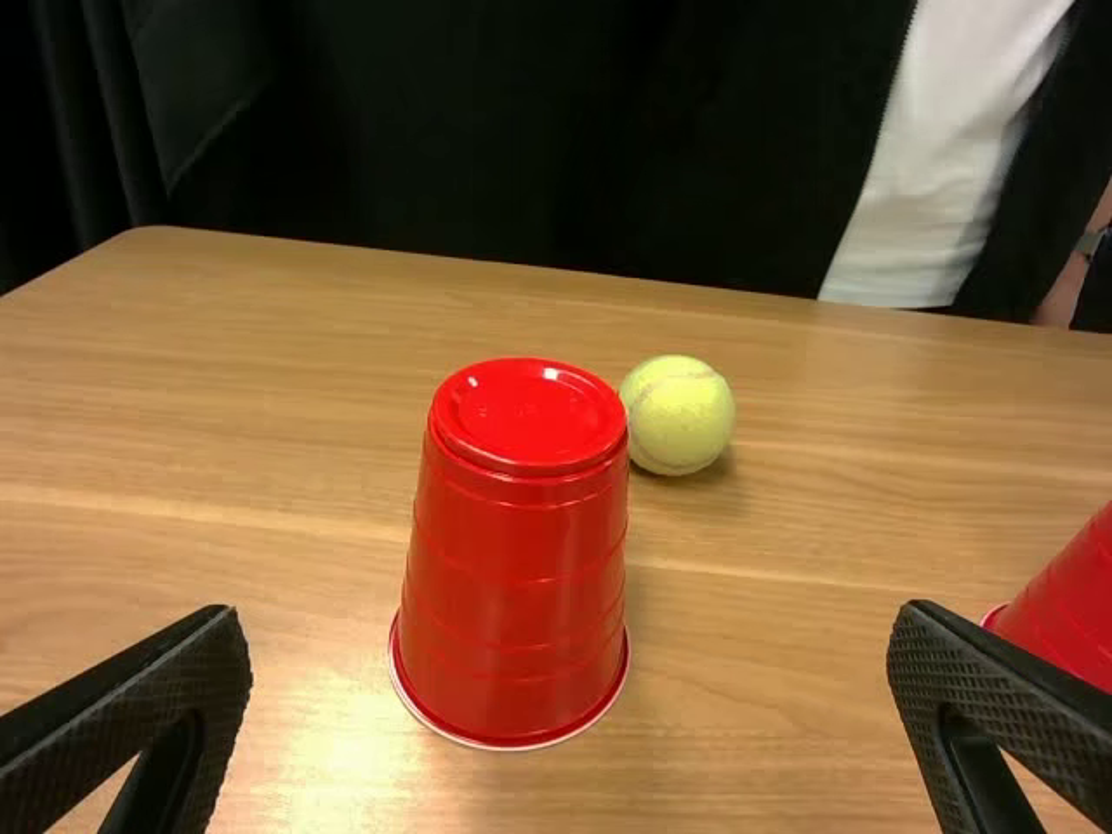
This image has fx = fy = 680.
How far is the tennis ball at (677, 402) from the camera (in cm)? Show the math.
Real size ~ 6.1 cm
Opposite edges: (669, 356), (689, 471)
Apparent size = sqrt((689 - 669)**2 + (471 - 356)**2) = 117 px
Distance from the camera = focal length * real size / apparent size = 680 * 6.1 / 117 = 35.5 cm
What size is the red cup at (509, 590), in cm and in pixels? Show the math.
Real size ~ 13.6 cm
Opposite edges: (509, 358), (509, 747)
Apparent size = 747 - 358 = 389 px
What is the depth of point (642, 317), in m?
0.546
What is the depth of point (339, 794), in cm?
21.7
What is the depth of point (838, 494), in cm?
37.7
